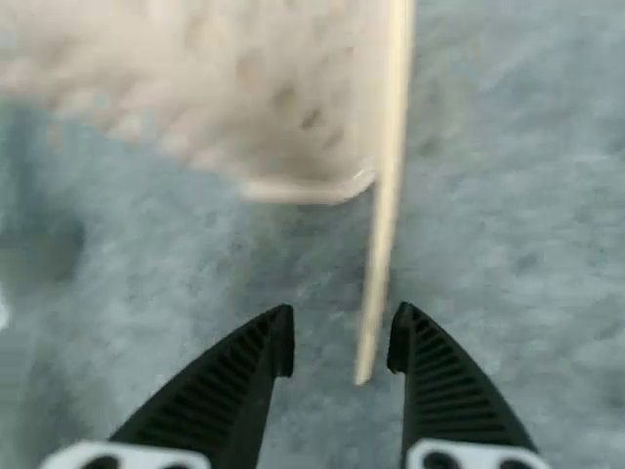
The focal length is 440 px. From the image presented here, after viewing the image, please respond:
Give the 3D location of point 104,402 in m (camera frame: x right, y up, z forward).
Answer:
(-0.104, -0.079, 0.209)

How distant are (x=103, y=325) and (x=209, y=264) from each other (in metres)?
0.070

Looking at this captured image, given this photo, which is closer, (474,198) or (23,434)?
(474,198)

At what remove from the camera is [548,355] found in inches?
5.27

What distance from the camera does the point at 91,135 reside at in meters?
0.238

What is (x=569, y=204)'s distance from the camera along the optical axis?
0.138 metres

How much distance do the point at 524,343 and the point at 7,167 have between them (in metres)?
0.297

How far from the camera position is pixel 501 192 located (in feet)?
0.481

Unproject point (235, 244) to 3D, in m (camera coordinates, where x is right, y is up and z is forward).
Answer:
(-0.038, -0.004, 0.188)

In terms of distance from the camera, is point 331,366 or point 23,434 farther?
point 23,434

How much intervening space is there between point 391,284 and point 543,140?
6.9cm

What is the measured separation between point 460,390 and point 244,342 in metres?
0.051

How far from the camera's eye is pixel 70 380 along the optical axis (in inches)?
8.73

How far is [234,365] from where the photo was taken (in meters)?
0.099

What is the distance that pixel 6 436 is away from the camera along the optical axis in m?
0.237

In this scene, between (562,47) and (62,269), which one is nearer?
(562,47)

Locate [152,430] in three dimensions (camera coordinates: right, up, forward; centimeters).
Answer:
(-3.1, -3.6, 8.1)

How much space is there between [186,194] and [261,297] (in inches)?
2.49

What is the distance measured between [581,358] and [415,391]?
0.068m

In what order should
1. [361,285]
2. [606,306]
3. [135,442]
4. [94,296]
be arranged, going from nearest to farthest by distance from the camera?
[135,442]
[606,306]
[361,285]
[94,296]

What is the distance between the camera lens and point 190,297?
19.6 cm

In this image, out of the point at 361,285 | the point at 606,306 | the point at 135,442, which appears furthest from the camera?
the point at 361,285

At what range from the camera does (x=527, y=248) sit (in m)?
0.141
